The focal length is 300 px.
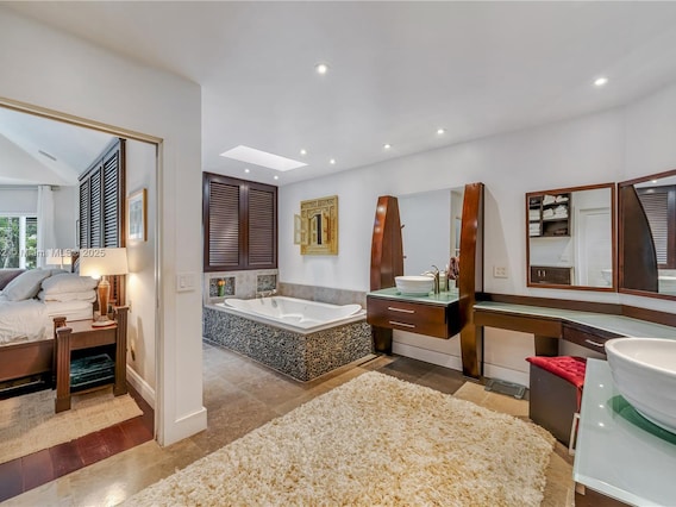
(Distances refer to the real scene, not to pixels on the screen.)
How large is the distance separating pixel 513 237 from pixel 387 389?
1.87 metres

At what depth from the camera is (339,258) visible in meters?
4.36

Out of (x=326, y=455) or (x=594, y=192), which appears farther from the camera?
(x=594, y=192)

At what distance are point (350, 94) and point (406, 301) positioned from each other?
1.87 metres

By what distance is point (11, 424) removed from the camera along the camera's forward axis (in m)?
2.13

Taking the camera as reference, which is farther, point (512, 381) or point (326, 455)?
point (512, 381)

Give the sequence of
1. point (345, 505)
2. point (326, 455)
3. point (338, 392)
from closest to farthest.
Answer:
point (345, 505) < point (326, 455) < point (338, 392)

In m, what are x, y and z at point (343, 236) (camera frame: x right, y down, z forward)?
(0.07, -0.25, 4.30)

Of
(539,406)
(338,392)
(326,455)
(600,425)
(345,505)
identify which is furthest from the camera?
(338,392)

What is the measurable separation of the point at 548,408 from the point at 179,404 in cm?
254

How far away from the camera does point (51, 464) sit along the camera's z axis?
5.74 feet

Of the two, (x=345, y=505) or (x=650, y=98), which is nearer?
(x=345, y=505)

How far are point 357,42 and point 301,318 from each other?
3717 mm

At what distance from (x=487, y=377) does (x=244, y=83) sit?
11.0 ft

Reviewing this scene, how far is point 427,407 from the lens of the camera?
2427mm

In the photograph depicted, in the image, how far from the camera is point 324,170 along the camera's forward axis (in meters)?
4.25

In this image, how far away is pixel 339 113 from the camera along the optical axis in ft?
8.32

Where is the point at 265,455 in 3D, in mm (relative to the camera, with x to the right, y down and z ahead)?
(-440, 1222, 1827)

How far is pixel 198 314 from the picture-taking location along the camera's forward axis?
2.12 metres

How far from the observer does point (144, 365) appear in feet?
8.51

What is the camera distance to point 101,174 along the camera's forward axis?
345 centimetres

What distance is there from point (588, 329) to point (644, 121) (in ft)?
5.15

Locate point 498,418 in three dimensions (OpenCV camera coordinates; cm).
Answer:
(118, 122, 227)
